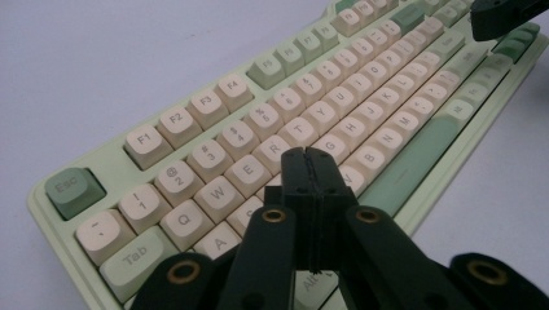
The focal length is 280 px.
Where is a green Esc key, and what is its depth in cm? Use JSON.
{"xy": [75, 190], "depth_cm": 12.3}
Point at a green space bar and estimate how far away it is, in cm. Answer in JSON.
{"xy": [386, 195], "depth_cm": 13.9}
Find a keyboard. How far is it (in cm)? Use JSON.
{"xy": [380, 89], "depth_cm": 18.0}
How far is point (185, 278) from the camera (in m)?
0.056
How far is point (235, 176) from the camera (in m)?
0.138
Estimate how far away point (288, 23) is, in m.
0.269
